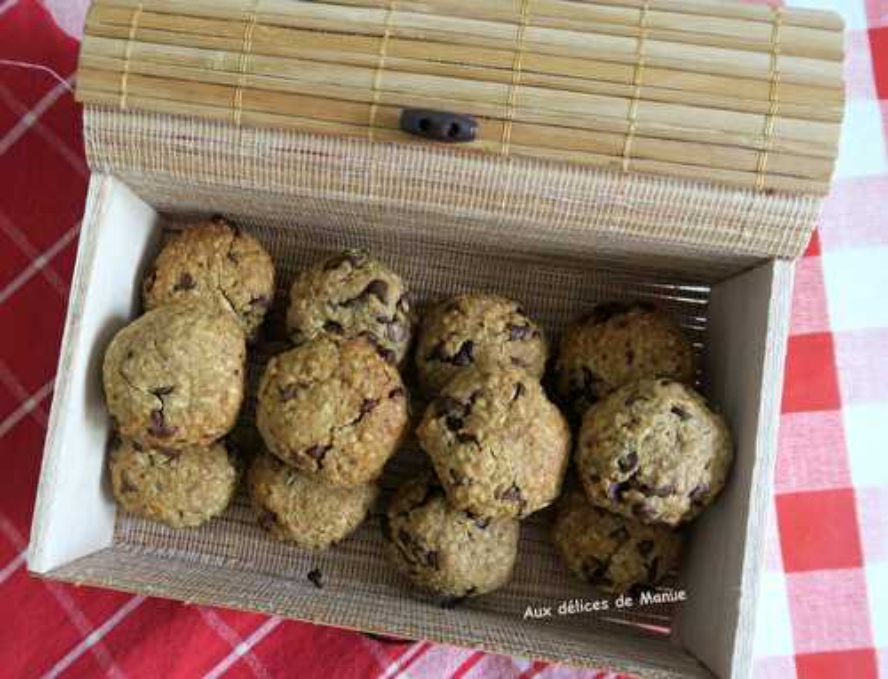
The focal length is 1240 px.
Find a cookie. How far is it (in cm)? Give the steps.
Location: (654, 452)
Opposite edges: (578, 447), (730, 457)
Apparent span = √((730 − 578)² + (457 − 447)²) = 152 px
Actual span ≈ 5.2 cm
Distance = focal length × actual span / apparent span = 1240 × 5.2 / 152 = 42.4 cm
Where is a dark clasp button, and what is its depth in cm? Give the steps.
Location: (439, 125)
Opposite edges: (402, 119), (476, 132)
Apparent span = √((476 − 402)² + (132 − 119)²) = 75 px
Actual span ≈ 2.4 cm
Distance = focal length × actual span / apparent span = 1240 × 2.4 / 75 = 39.7 cm
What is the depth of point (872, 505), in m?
0.499
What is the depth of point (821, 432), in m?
0.501
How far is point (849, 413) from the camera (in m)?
0.503
